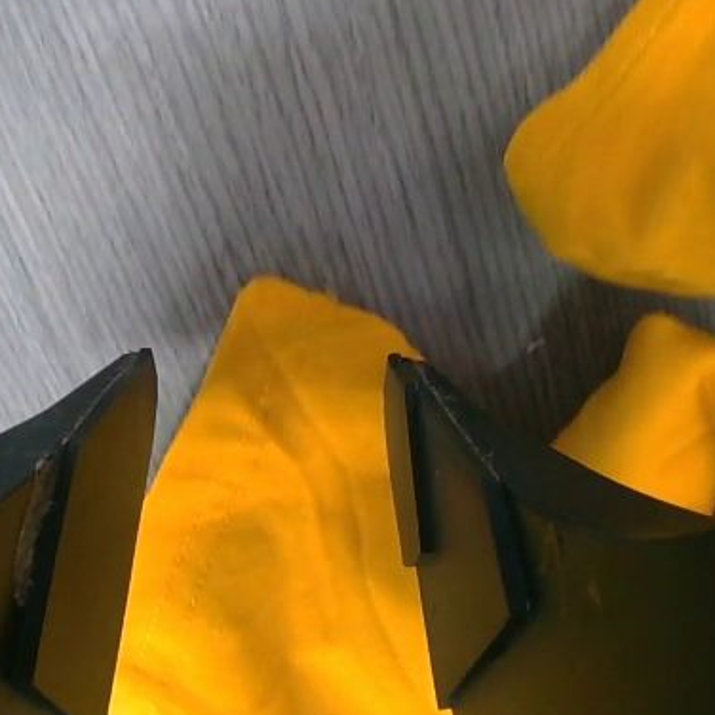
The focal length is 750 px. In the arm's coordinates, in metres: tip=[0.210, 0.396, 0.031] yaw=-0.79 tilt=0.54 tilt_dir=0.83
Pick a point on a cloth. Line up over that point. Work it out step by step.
Cloth: pixel (712, 162)
Where the gripper would land: (273, 362)
Offset right in the picture ≈ 0.068 m
Offset up in the picture ≈ 0.048 m
Picture right, in the arm's axes = (cos(yaw), sin(yaw)) = (cos(-0.79), sin(-0.79)) = (0.704, -0.710)
Picture up, in the arm's axes = (-sin(yaw), cos(yaw)) = (0.710, 0.704)
Move = offset right × picture right + offset up × picture up = 0.068 × (0.704, -0.710) + 0.048 × (0.710, 0.704) = (0.082, -0.014) m
Goal = tip + move = (0.210, 0.396) + (0.082, -0.014) = (0.292, 0.382) m
Length of the move = √(0.082² + (-0.014)²) = 0.083 m
Lined up already (within 0.02 m)? 0.083 ≥ 0.02, so no
